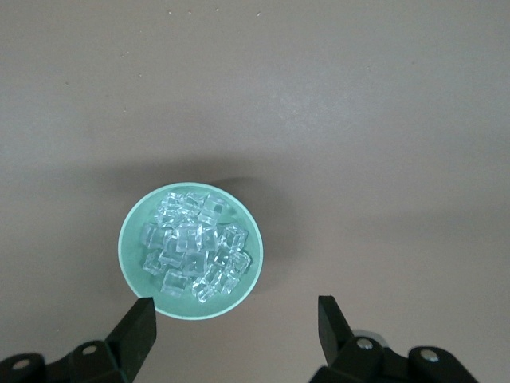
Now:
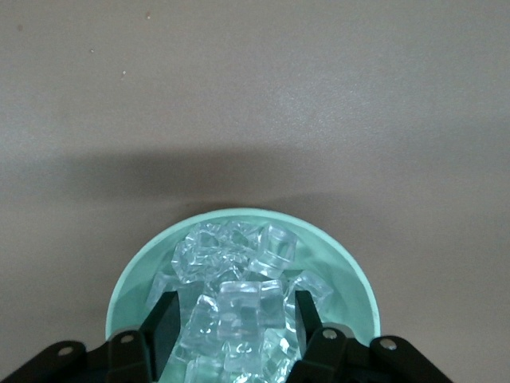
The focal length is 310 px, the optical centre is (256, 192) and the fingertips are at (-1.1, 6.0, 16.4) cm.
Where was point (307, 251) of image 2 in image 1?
[233, 211]
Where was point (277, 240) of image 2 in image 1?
[215, 203]
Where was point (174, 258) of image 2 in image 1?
[155, 214]
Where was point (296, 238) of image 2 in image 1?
[226, 203]
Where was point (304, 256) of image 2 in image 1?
[231, 213]
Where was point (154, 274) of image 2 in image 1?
[144, 222]
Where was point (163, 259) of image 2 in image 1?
[149, 214]
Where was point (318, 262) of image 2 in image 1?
[239, 217]
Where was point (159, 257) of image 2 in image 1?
[146, 212]
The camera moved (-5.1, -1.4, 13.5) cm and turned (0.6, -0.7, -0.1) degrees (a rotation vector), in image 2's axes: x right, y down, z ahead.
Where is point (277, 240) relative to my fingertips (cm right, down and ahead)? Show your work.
In image 1: (215, 203)
Lens distortion: small
With the camera's turn undone = (215, 203) rotated by (-0.6, 0.7, 0.1) degrees = (219, 206)
Disparity in x = 219 - 277 = -58 px
Pixels from centre = 219 - 256 = -37 px
Depth = (focal length * move right - pixels from centre * move ahead) / disparity = (310 * (-5.1) - (-37) * 13.5) / (-58) = (-1581 - (-499.5)) / (-58) = -1081.5 / (-58) = 18.6 cm
Right of the camera = (x - centre x) * depth / focal length = (277 - 256) * 18.6 / 310 = 1.3 cm
Down from the camera = (y - centre y) * depth / focal length = (240 - 192) * 18.6 / 310 = 2.9 cm
From the fingertips = (right, down, depth) - fingertips = (1.3, 2.9, 18.6) - (-1.1, 6.0, 16.4) = (2.4, -3.1, 2.2) cm
Between the fingers? no
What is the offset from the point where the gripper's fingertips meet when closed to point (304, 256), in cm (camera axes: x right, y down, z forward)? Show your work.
In image 1: (231, 213)
Lens distortion: small
With the camera's turn undone = (231, 213) rotated by (-0.6, 0.7, 0.1) degrees = (235, 216)
Disparity in x = 235 - 304 = -69 px
Pixels from centre = 235 - 256 = -21 px
Depth = (focal length * move right - pixels from centre * move ahead) / disparity = (310 * (-5.1) - (-21) * 13.5) / (-69) = (-1581 - (-283.5)) / (-69) = -1297.5 / (-69) = 18.8 cm
Right of the camera = (x - centre x) * depth / focal length = (304 - 256) * 18.8 / 310 = 2.9 cm
Down from the camera = (y - centre y) * depth / focal length = (256 - 192) * 18.8 / 310 = 3.9 cm
From the fingertips = (right, down, depth) - fingertips = (2.9, 3.9, 18.8) - (-1.1, 6.0, 16.4) = (4.0, -2.1, 2.4) cm
Between the fingers? no
